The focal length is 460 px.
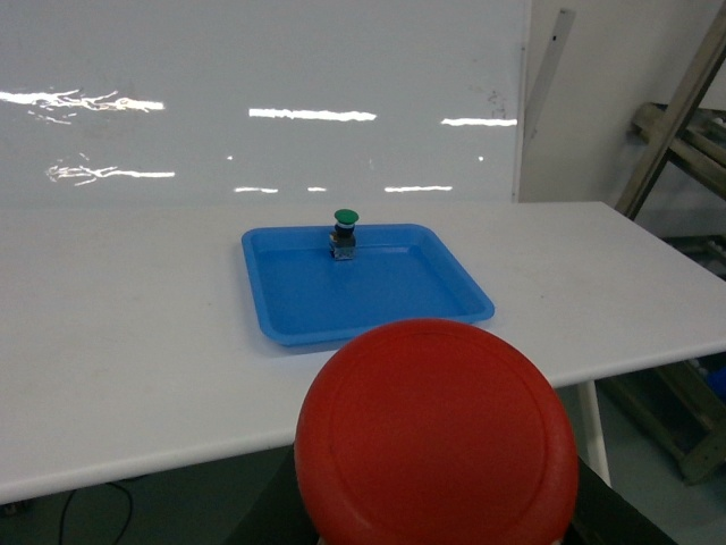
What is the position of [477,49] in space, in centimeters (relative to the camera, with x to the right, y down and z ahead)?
(20.8, -47.1, 92.0)

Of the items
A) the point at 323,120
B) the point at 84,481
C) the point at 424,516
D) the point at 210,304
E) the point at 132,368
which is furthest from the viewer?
the point at 323,120

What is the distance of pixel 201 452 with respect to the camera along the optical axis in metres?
0.44

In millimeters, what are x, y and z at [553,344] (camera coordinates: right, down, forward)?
(261, 91, 665)

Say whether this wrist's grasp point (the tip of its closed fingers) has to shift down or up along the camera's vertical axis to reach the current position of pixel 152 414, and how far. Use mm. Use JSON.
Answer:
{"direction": "down", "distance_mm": 113}

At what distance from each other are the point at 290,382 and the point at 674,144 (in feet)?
4.57

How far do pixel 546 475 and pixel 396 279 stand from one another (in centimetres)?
65.5

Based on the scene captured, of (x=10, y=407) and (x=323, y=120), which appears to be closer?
(x=10, y=407)

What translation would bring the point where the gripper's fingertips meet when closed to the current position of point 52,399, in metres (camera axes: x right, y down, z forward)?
(-0.332, 0.096, 0.357)

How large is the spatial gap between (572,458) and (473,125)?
99.2 centimetres

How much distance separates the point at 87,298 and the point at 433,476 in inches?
24.94

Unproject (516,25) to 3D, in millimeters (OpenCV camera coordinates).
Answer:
(297, -534, 946)

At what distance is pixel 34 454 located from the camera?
1.352 ft

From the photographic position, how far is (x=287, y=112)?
807 mm

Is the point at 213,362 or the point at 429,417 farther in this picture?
the point at 213,362

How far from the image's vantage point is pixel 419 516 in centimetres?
5.9

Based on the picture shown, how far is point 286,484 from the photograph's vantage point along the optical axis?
0.07 meters

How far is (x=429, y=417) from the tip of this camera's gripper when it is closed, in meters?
0.04

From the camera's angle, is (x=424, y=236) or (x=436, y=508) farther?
(x=424, y=236)

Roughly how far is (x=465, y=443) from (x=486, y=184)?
1.02 m

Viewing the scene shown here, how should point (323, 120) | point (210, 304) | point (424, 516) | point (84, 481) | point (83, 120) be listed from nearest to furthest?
point (424, 516), point (84, 481), point (210, 304), point (83, 120), point (323, 120)

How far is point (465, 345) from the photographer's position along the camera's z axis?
7.2 centimetres

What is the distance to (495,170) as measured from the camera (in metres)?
1.03

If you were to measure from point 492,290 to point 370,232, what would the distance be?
224 mm

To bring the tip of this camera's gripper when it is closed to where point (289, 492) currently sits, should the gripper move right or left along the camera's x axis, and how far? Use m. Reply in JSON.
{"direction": "left", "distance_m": 0.021}

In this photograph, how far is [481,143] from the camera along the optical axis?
994mm

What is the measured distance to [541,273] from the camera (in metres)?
0.82
